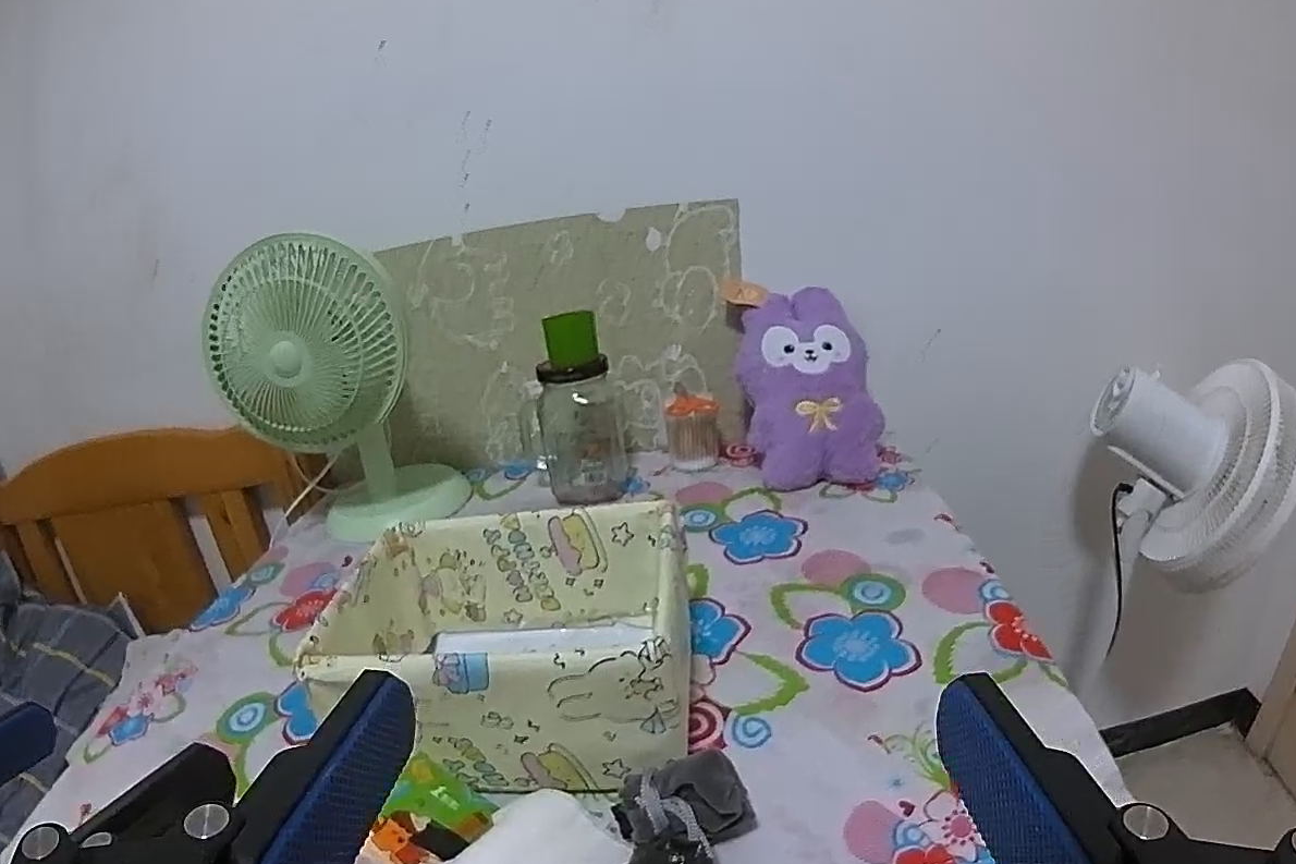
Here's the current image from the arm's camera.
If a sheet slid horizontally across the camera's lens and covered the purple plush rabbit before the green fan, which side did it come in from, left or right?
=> right
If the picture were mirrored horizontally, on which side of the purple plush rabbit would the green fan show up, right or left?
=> right
